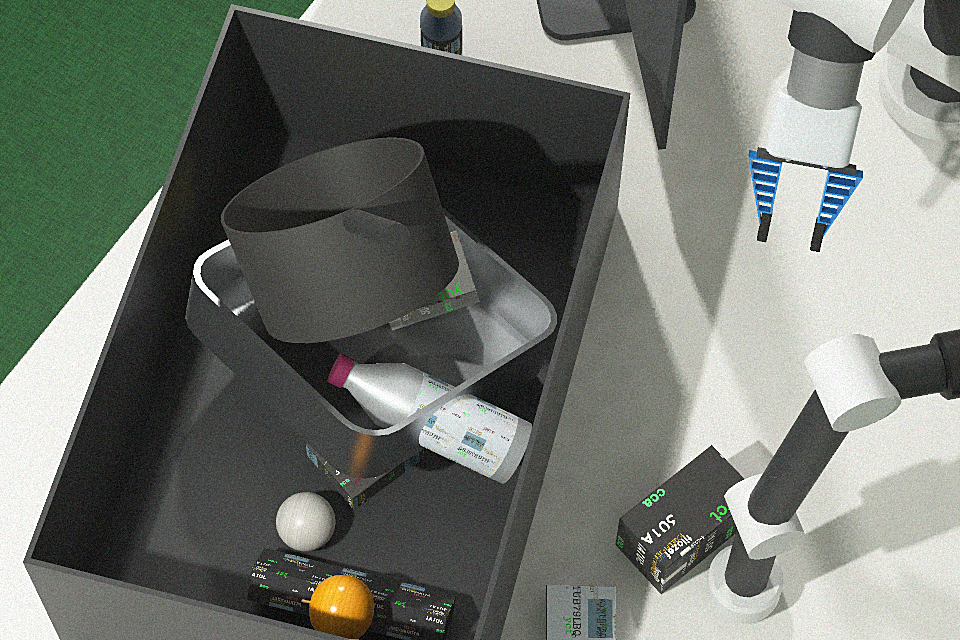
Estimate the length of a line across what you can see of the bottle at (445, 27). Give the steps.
Physical size ≈ 4.3 cm
Edges: (420, 27), (461, 27)
Apparent size = 461 − 420 = 41 px
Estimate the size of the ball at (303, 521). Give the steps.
Physical size ≈ 5.6 cm
Edges: (276, 521), (335, 521)
Apparent size = 335 − 276 = 59 px
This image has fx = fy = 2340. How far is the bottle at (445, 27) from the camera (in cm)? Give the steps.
Depth = focal length × physical size / apparent size = 2340 × 4.3 / 41 = 245.4 cm
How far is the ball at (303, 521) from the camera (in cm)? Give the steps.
Depth = focal length × physical size / apparent size = 2340 × 5.6 / 59 = 222.1 cm
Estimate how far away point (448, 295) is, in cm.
227.0
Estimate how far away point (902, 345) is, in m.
2.36
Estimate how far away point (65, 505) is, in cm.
209.5
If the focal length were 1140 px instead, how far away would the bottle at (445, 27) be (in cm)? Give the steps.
Depth = focal length × physical size / apparent size = 1140 × 4.3 / 41 = 119.6 cm
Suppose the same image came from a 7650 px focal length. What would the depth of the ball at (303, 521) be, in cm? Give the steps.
Depth = focal length × physical size / apparent size = 7650 × 5.6 / 59 = 726.1 cm
